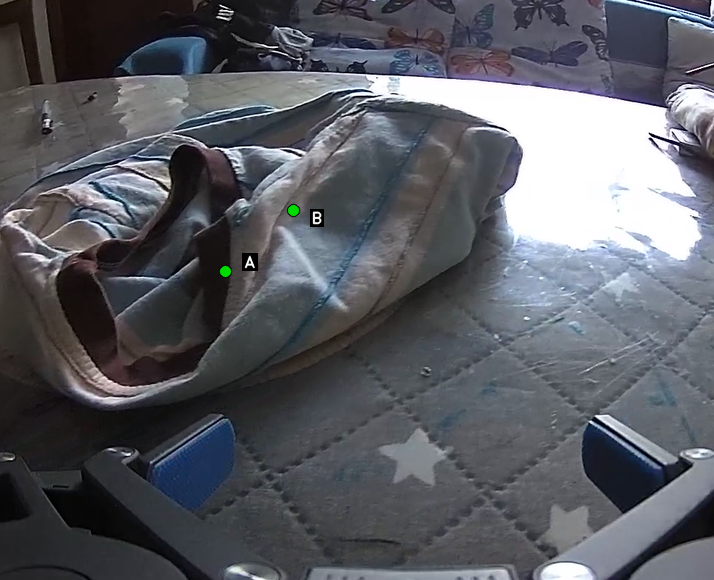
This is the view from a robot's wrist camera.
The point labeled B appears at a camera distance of 0.252 m.
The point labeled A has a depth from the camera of 0.232 m.
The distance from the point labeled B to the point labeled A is 0.045 m.
